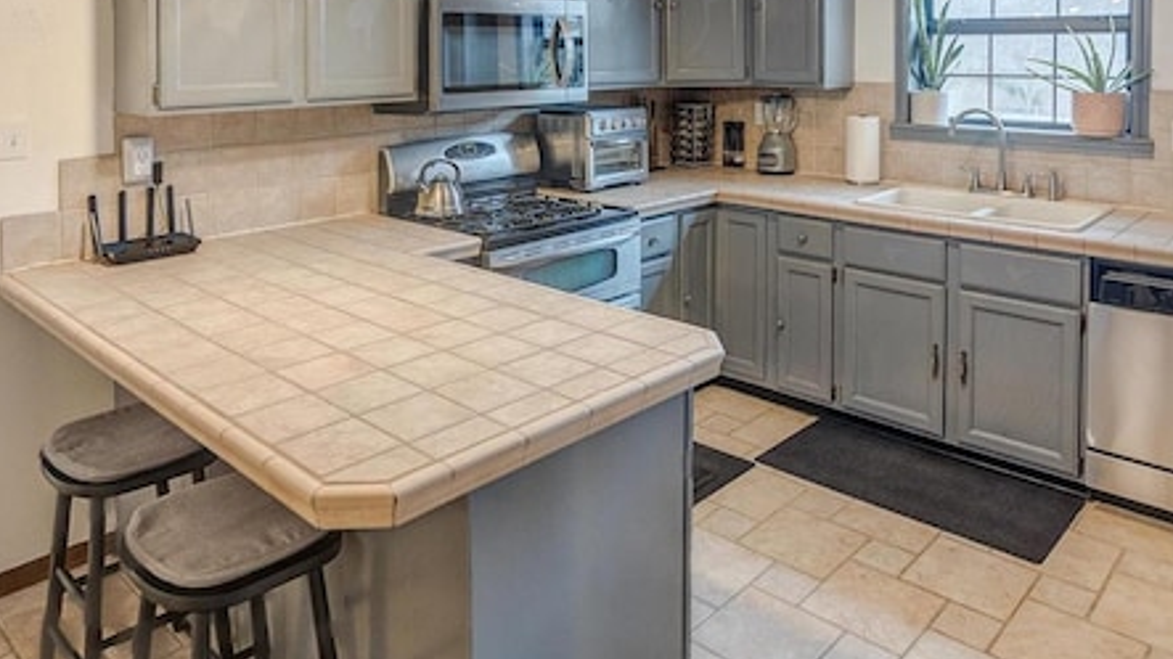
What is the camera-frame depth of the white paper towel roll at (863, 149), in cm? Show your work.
Edge pixels: (863, 114), (862, 184)
Physical size across the line of sight ≈ 31.4 cm
Size in the image = √((863 − 862)² + (184 − 114)²) = 70 px
Focal length ≈ 970 px
Depth = focal length × physical size / size in the image = 970 × 31.4 / 70 = 435.1 cm
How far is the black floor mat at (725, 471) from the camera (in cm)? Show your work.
Edge pixels: (698, 441), (698, 503)
Physical size across the line of sight ≈ 23.1 cm
Size in the image = 503 − 441 = 62 px
Depth = focal length × physical size / size in the image = 970 × 23.1 / 62 = 361.4 cm
